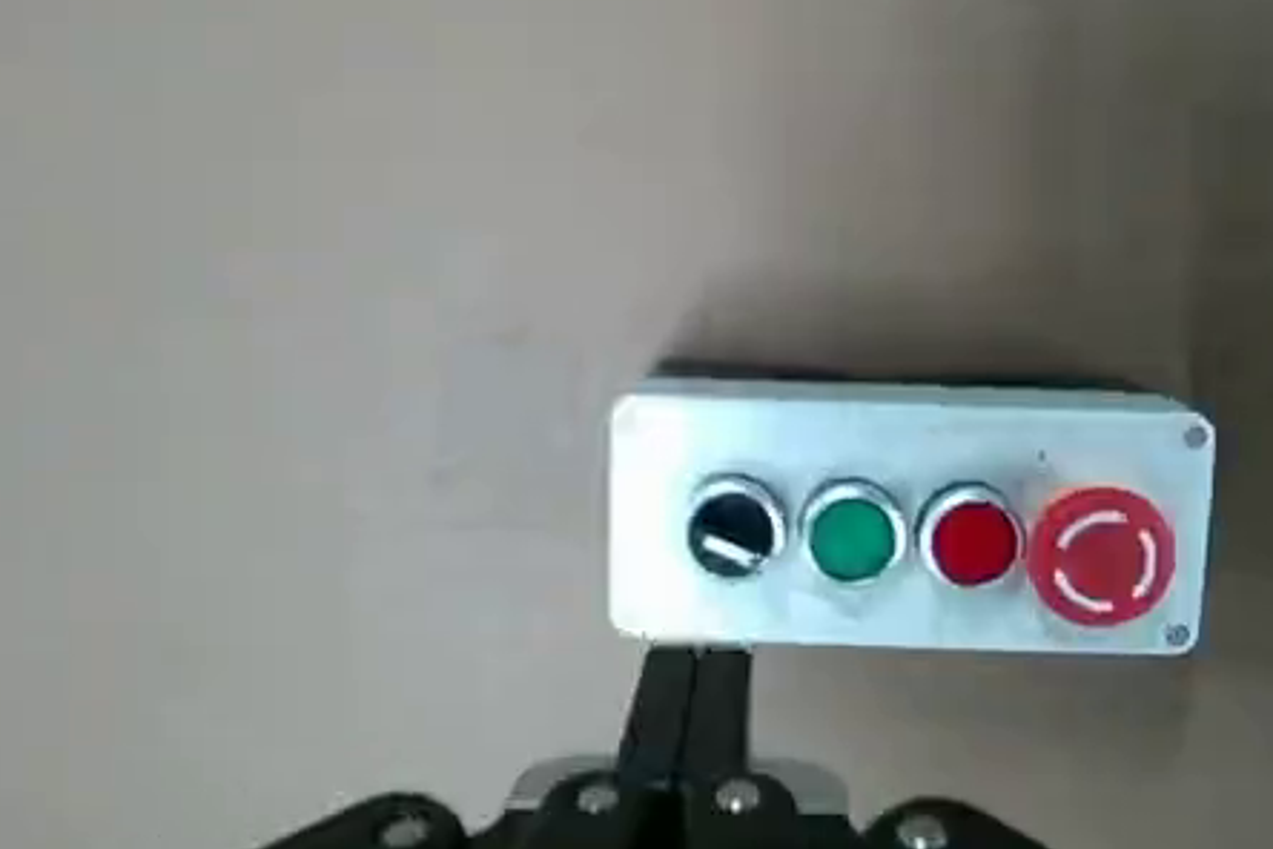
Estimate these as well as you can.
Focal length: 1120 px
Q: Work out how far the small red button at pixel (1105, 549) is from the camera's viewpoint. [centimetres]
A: 29.8 centimetres
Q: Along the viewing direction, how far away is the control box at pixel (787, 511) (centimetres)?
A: 31.6 centimetres
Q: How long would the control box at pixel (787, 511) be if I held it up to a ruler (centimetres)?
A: 17.0 centimetres
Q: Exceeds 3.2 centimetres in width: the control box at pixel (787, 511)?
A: yes
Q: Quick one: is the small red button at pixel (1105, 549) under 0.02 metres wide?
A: no
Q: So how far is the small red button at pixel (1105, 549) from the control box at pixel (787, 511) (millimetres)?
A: 87 millimetres
